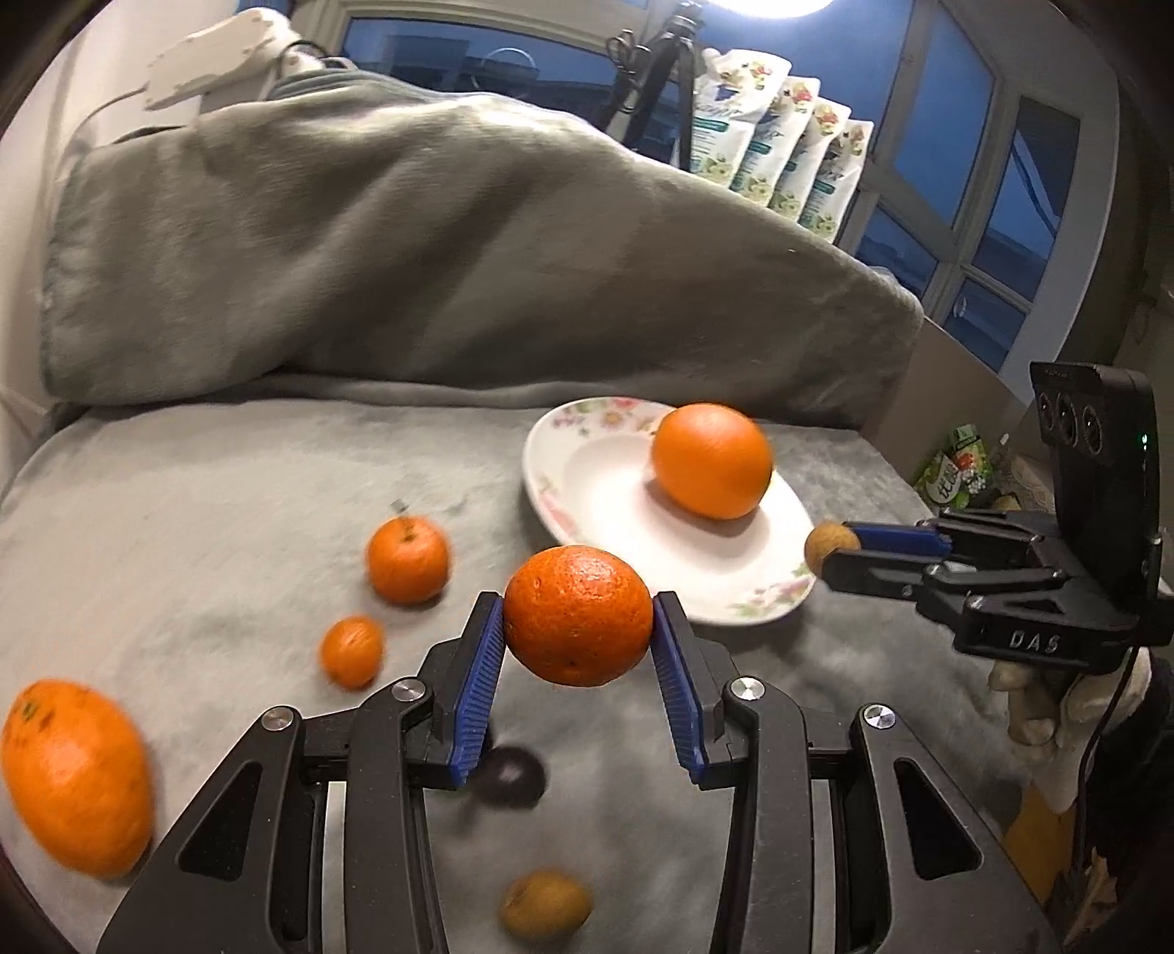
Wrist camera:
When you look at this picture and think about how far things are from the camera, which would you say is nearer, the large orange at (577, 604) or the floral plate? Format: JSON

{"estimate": "large orange"}

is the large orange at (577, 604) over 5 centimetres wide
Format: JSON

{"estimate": false}

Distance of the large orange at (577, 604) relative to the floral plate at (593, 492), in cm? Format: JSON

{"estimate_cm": 15.5}

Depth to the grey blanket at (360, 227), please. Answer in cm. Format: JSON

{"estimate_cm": 19.8}

